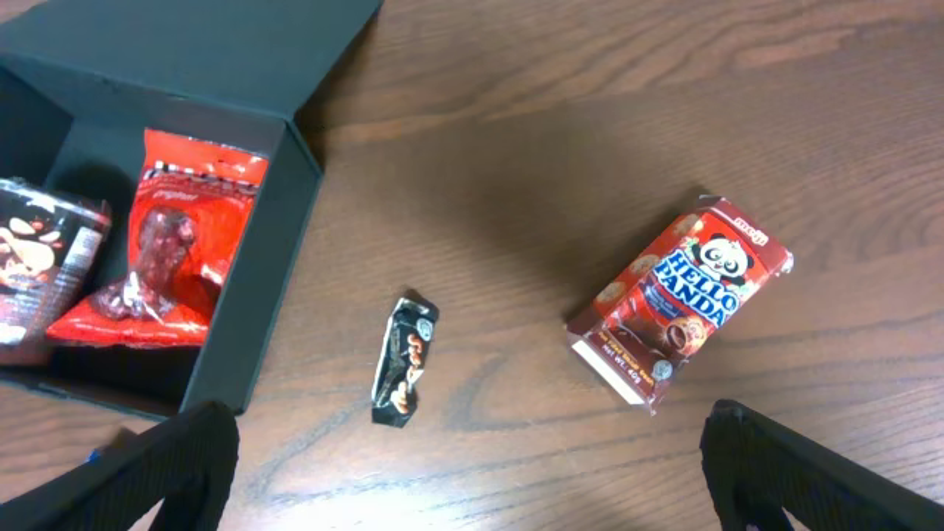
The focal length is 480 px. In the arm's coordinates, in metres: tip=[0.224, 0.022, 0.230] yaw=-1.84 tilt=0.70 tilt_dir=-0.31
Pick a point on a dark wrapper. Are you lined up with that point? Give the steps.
Dark wrapper: at (410, 323)
Where the gripper would land if lowered straight down: (456, 408)
Offset right in the picture ~ -0.031 m
Offset up in the picture ~ 0.055 m
Picture right, in the arm's axes = (cos(yaw), sin(yaw)) = (cos(-1.84), sin(-1.84)) = (-0.266, -0.964)
Picture up, in the arm's axes = (-sin(yaw), cos(yaw)) = (0.964, -0.266)
Move = offset right * picture right + offset up * picture up = -0.031 * (-0.266, -0.964) + 0.055 * (0.964, -0.266) = (0.061, 0.015) m
Goal = tip + move = (0.224, 0.022) + (0.061, 0.015) = (0.285, 0.037) m
Distance to move = sqrt(0.061**2 + 0.015**2) = 0.063 m
Lined up (within 0.02 m)? 0.063 >= 0.02, so no
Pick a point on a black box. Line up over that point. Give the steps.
Black box: at (204, 68)
Where the gripper would land if lowered straight down: (456, 408)
Offset right in the picture ~ -0.160 m
Offset up in the picture ~ 0.203 m
Picture right, in the arm's axes = (cos(yaw), sin(yaw)) = (cos(-1.84), sin(-1.84)) = (-0.266, -0.964)
Picture up, in the arm's axes = (-sin(yaw), cos(yaw)) = (0.964, -0.266)
Move = offset right * picture right + offset up * picture up = -0.160 * (-0.266, -0.964) + 0.203 * (0.964, -0.266) = (0.238, 0.100) m
Goal = tip + move = (0.224, 0.022) + (0.238, 0.100) = (0.462, 0.122) m
Distance to move = sqrt(0.238**2 + 0.100**2) = 0.258 m
Lined up before the move (within 0.02 m)? 0.258 >= 0.02, so no
